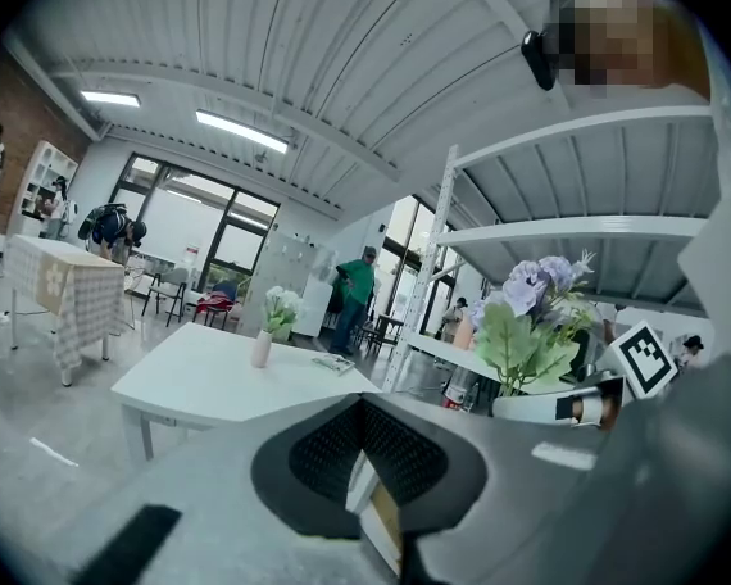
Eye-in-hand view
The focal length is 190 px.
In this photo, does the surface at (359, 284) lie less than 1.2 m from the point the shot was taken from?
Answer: nope
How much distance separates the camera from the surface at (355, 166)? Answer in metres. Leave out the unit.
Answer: 2.49
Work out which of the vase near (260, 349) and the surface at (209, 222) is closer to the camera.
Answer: vase near (260, 349)
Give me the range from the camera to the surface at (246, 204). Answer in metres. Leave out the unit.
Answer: 3.32
